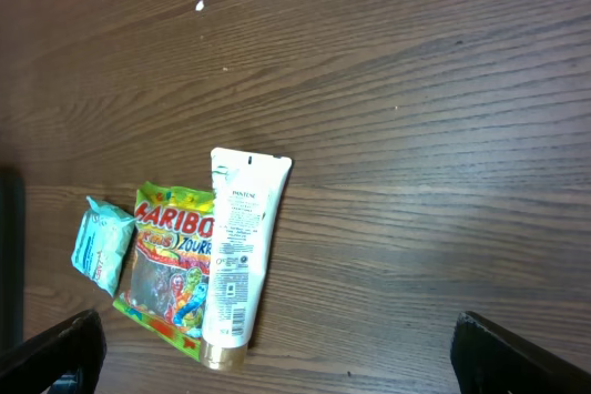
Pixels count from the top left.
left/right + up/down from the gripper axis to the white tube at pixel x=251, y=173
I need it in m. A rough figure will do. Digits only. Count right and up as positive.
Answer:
(-0.03, -0.05)
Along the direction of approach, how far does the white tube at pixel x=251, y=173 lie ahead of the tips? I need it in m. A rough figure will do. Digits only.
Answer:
0.25
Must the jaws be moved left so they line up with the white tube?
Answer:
yes
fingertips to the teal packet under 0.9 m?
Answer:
yes
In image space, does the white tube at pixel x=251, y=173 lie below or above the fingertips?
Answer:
above
